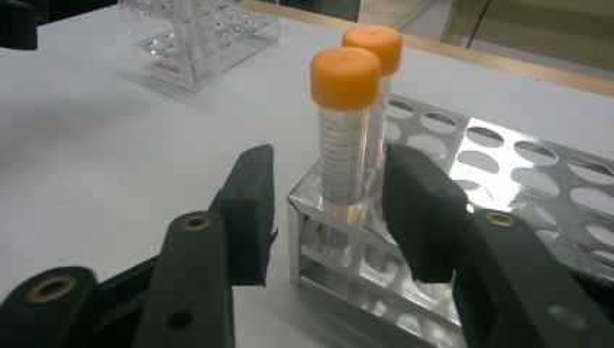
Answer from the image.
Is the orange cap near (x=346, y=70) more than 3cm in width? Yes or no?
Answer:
no
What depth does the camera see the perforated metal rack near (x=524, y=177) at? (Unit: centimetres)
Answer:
13.9
